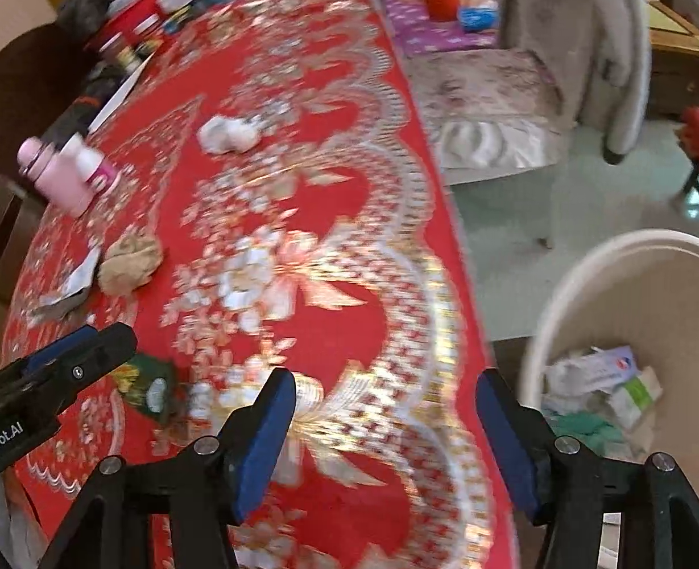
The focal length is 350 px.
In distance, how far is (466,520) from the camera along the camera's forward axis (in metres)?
0.136

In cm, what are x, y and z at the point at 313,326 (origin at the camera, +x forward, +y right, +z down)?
(20.9, -2.2, 2.5)

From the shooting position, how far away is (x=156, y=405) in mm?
204

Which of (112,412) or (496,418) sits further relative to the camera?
(112,412)

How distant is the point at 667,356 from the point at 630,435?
10.4cm

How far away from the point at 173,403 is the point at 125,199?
31.9cm

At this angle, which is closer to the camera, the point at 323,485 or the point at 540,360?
the point at 323,485

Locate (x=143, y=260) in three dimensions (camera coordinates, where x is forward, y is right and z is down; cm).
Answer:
(27.2, -18.3, -2.1)

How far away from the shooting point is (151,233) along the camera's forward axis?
1.062 feet

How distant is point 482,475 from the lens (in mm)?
151

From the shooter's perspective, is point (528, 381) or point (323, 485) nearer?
point (323, 485)

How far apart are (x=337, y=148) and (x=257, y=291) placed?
0.135 meters

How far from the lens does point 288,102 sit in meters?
0.345

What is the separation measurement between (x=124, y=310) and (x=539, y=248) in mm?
1025

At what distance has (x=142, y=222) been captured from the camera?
342 millimetres

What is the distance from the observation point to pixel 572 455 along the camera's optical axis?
6.4 cm

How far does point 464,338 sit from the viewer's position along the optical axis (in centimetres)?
18.7

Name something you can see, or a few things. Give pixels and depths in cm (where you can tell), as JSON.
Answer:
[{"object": "flattened paper packet", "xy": [65, 290]}, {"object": "table", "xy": [249, 39], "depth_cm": 53.8}, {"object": "pale coat", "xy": [577, 13]}, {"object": "dark green wrapper", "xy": [150, 384], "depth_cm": 21.0}, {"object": "beige bin", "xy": [662, 247], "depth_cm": 19.6}, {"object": "white crumpled tissue", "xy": [227, 133], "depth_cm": 29.3}]
